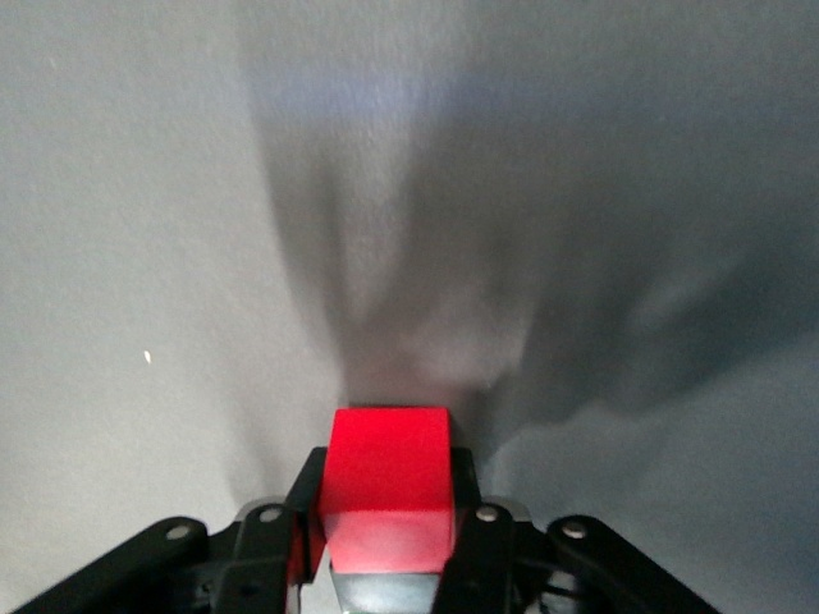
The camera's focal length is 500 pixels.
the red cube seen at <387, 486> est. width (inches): 1.4
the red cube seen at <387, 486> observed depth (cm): 13.3
